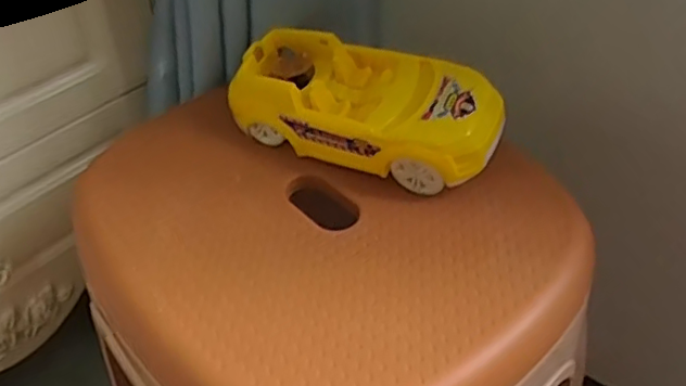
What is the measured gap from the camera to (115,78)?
55.5 centimetres

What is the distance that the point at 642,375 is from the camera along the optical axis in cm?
69.6

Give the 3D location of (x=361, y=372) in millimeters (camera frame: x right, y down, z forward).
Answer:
(10, 92, 346)

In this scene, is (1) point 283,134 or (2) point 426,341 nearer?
(2) point 426,341

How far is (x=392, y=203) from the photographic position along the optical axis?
0.445 meters

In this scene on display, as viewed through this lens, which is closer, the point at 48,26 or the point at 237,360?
the point at 237,360

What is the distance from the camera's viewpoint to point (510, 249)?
0.408m

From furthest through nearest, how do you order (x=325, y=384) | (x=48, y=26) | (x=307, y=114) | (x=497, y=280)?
(x=48, y=26) > (x=307, y=114) > (x=497, y=280) > (x=325, y=384)

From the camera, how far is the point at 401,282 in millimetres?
393

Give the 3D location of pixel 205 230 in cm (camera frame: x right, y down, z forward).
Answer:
(-8.6, 2.3, 42.3)

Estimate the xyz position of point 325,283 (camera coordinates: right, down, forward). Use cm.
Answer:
(-1.0, 5.3, 39.4)

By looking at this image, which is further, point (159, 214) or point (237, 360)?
point (159, 214)

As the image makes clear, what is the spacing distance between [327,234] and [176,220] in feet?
0.314

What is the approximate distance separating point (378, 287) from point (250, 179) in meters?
0.128

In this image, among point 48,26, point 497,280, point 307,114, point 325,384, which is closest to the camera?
point 325,384

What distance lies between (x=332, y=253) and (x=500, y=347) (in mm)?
114

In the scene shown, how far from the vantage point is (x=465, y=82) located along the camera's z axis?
17.07 inches

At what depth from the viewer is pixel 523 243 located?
409 millimetres

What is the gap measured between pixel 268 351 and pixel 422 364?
0.081 meters

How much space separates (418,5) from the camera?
724 mm

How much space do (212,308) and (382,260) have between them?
10.4 centimetres

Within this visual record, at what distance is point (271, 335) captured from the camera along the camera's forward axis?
14.37 inches

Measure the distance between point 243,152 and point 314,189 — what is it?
0.201 feet
